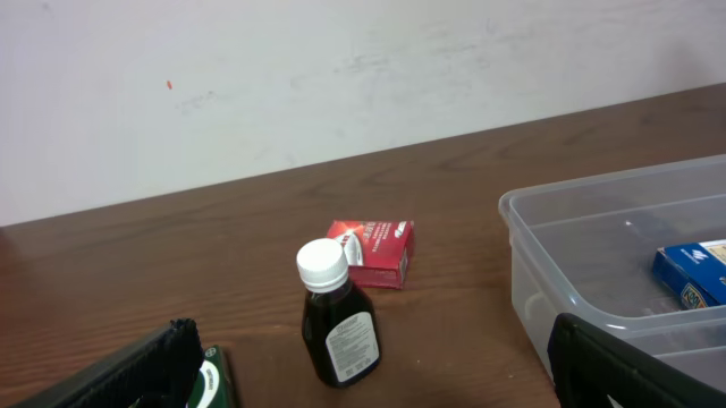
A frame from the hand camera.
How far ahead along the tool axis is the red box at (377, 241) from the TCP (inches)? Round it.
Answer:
9 inches
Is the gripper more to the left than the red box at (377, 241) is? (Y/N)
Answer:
Y
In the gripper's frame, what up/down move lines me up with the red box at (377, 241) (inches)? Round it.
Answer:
Down 4 inches
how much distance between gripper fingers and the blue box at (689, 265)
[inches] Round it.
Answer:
11 inches
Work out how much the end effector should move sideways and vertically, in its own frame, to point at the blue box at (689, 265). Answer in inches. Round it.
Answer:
Right 9 inches, down 3 inches
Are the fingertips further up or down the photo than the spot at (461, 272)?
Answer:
Down
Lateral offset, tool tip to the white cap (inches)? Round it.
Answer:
Left 1 inch
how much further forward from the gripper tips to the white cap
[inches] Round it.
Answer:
4 inches
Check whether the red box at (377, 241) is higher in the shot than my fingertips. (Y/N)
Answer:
Y
